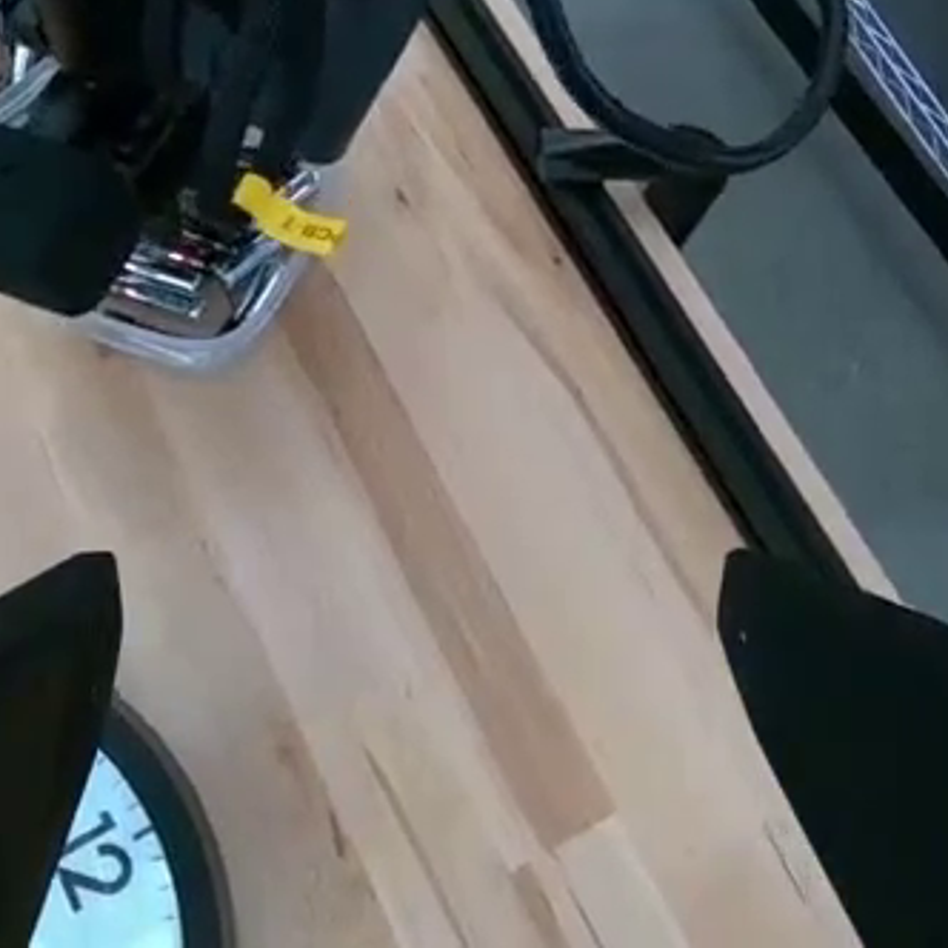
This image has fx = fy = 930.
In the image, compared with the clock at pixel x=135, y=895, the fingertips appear higher.
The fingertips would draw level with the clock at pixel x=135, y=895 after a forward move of 10.3 centimetres.
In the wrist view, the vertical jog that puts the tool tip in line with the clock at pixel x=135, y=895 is 15.9 centimetres down.
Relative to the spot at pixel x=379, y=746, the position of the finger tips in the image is higher.
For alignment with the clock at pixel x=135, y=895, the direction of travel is left.
